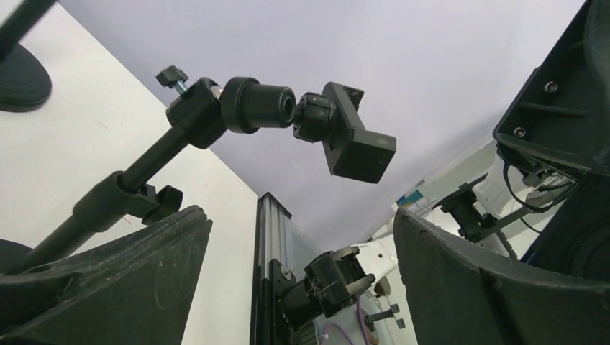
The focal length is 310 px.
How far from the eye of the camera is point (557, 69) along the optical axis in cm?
17.7

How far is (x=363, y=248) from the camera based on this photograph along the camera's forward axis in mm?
472

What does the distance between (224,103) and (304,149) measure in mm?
570

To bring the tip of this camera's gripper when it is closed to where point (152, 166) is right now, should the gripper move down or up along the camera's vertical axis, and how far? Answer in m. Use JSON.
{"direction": "up", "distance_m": 0.022}

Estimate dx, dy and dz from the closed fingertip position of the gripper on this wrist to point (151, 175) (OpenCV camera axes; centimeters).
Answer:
(-8.1, -1.7, 1.9)

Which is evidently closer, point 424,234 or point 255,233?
point 424,234

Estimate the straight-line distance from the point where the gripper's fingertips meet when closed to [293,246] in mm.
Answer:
575

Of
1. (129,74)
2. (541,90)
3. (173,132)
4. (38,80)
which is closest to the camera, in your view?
(173,132)

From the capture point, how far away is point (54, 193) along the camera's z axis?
295 millimetres

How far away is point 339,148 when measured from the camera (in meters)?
0.147

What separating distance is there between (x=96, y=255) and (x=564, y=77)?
0.238 metres

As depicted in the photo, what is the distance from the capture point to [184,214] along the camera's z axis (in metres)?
0.126

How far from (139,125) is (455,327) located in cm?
51.0

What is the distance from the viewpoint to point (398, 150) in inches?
29.67

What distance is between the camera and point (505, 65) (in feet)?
2.251

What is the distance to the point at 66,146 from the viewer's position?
0.338 m

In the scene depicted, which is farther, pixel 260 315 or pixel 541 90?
pixel 260 315

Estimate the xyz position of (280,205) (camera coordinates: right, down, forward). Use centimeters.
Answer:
(-7.1, 7.5, 78.5)

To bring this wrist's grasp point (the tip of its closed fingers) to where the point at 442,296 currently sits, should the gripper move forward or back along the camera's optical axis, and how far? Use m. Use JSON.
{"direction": "back", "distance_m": 0.057}

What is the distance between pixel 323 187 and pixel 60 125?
0.540 meters

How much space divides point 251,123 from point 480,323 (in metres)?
0.122

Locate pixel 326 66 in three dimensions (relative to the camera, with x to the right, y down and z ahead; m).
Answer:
(0.035, -0.224, 0.635)

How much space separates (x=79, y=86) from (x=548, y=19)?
87.2 centimetres

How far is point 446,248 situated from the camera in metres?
0.091

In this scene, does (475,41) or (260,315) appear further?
(475,41)

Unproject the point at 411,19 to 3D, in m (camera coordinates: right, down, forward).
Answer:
(0.201, -0.310, 0.612)

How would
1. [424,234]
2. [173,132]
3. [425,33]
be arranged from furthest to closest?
[425,33] > [173,132] > [424,234]
